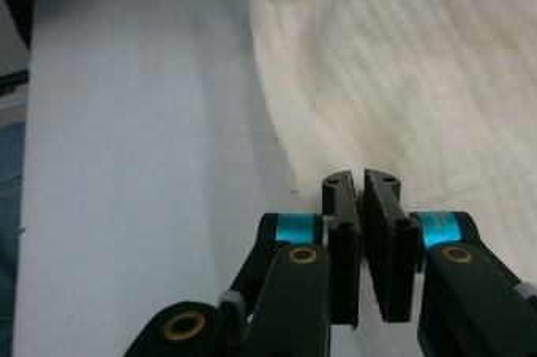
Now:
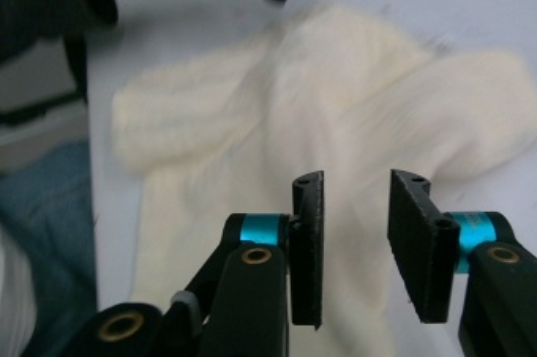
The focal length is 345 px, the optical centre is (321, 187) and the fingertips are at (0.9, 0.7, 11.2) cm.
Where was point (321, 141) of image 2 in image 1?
[314, 140]
